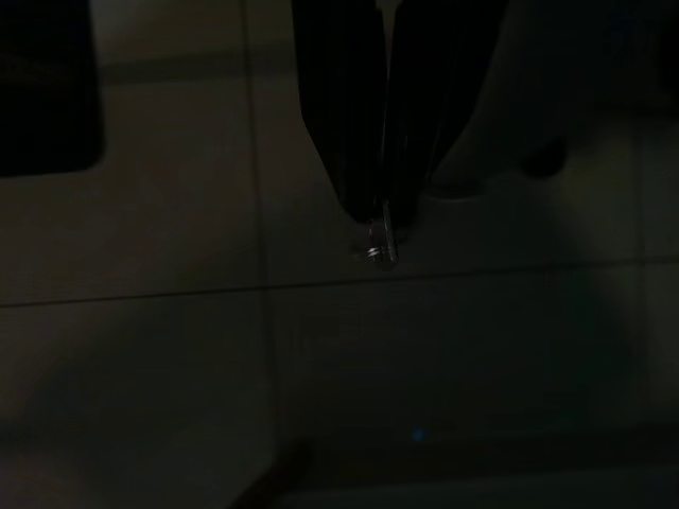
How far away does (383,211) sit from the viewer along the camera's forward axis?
0.10 m
